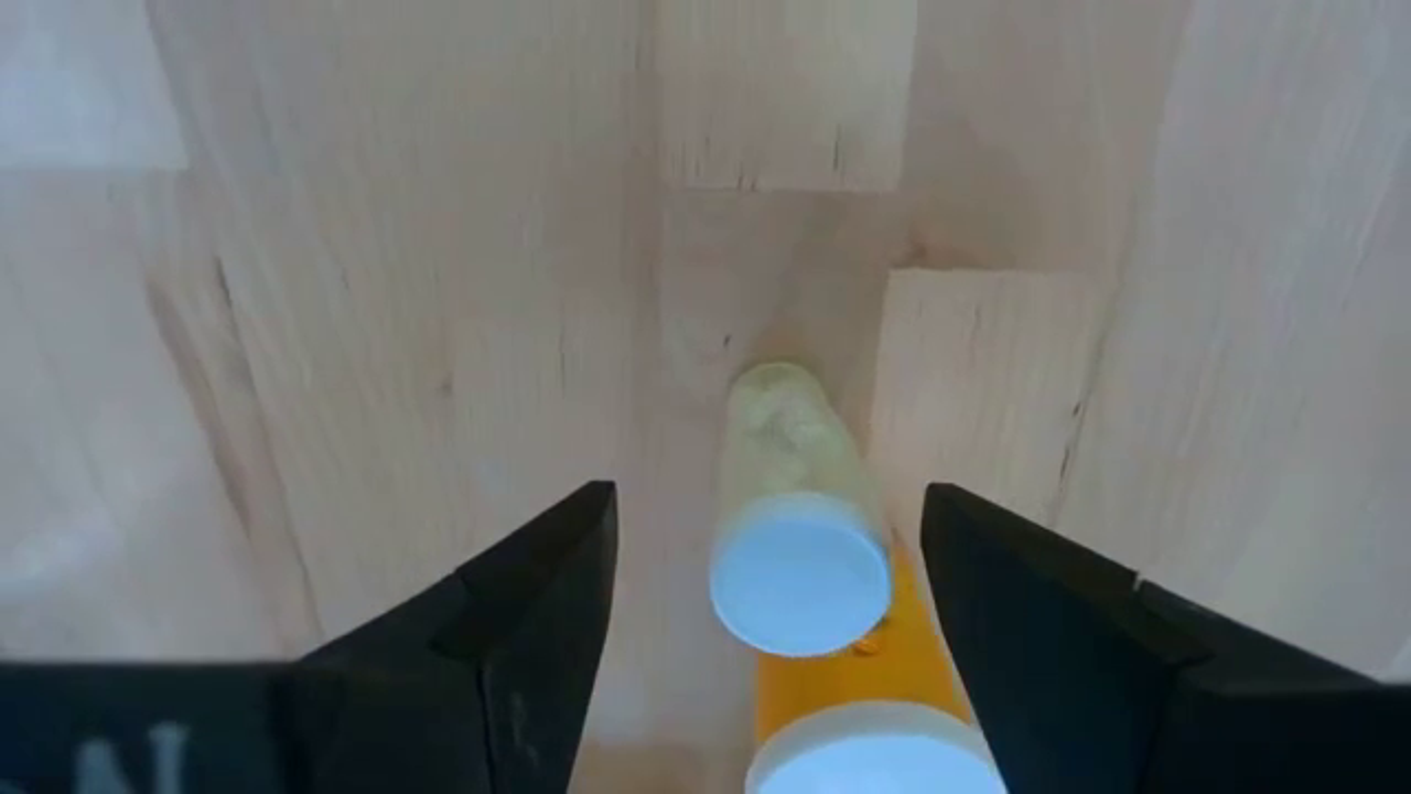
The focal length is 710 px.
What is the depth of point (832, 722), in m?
0.113
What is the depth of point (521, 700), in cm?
6.4
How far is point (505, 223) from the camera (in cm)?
14.3
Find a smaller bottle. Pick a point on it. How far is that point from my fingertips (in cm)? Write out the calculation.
Where the fingertips would meet: at (773, 509), depth ~ 10.9 cm
Smaller bottle: at (801, 572), depth ~ 10.0 cm
Ahead = object depth - fingertip depth = 10.0 - 10.9 = -0.9 cm
Right of the fingertips ~ 0.3 cm
Down from the fingertips ~ 0.8 cm
Straight-line distance = sqrt(ahead**2 + right**2 + down**2) = sqrt((-0.9)**2 + 0.3**2 + 0.8**2) = 1.2 cm
